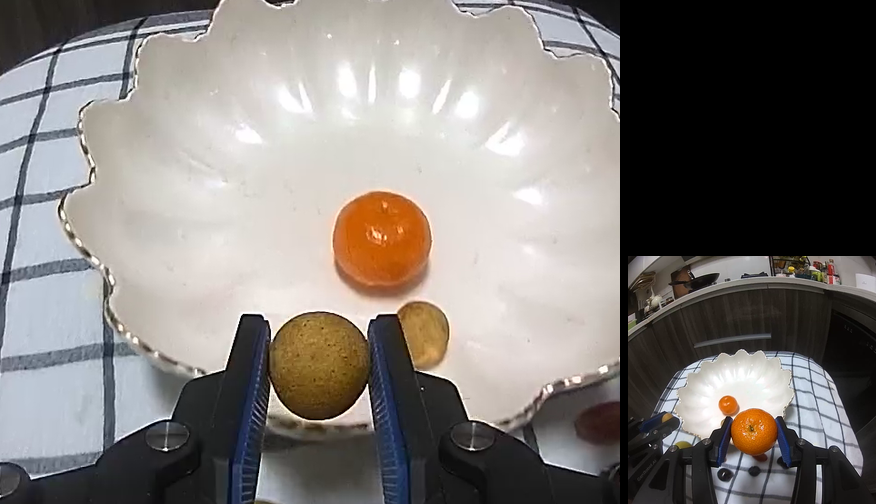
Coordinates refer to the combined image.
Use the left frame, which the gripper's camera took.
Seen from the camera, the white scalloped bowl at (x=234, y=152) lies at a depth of 12.3 inches.
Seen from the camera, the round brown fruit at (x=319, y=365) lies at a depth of 4.3 inches.
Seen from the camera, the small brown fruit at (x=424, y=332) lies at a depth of 8.9 inches.
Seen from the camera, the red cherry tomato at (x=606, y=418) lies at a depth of 8.4 inches.
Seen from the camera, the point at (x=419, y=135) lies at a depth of 12.8 inches.
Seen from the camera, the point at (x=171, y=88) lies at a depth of 11.5 inches.
